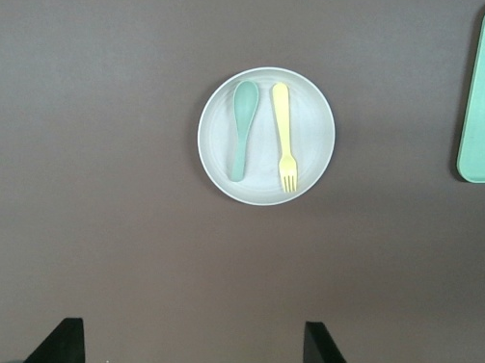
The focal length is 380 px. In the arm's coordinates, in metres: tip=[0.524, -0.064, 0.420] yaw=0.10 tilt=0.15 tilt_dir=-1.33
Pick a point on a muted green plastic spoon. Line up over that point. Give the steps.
Muted green plastic spoon: at (246, 93)
Spot straight below the gripper: (204, 176)
Offset right in the picture ≈ 0.061 m
Offset up in the picture ≈ 0.120 m
Picture right, in the arm's axes = (cos(yaw), sin(yaw)) = (cos(0.10), sin(0.10)) = (0.995, 0.100)
Picture up, in the arm's axes = (-sin(yaw), cos(yaw)) = (-0.100, 0.995)
Move = offset right * picture right + offset up * picture up = 0.061 * (0.995, 0.100) + 0.120 * (-0.100, 0.995) = (0.049, 0.126) m
Target = tip + move = (0.524, -0.064) + (0.049, 0.126) = (0.573, 0.062) m
Length of the move = sqrt(0.049^2 + 0.126^2) = 0.135 m
Lined up before the move (within 0.02 m)? 0.135 >= 0.02, so no
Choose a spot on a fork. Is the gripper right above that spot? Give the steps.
Fork: at (280, 93)
Spot straight below the gripper: (204, 176)
Offset right in the picture ≈ 0.111 m
Offset up in the picture ≈ 0.121 m
Picture right, in the arm's axes = (cos(yaw), sin(yaw)) = (cos(0.10), sin(0.10)) = (0.995, 0.100)
Picture up, in the arm's axes = (-sin(yaw), cos(yaw)) = (-0.100, 0.995)
Move = offset right * picture right + offset up * picture up = 0.111 * (0.995, 0.100) + 0.121 * (-0.100, 0.995) = (0.098, 0.131) m
Target = tip + move = (0.524, -0.064) + (0.098, 0.131) = (0.622, 0.067) m
Length of the move = sqrt(0.098^2 + 0.131^2) = 0.164 m
Lined up (within 0.02 m)? 0.164 >= 0.02, so no
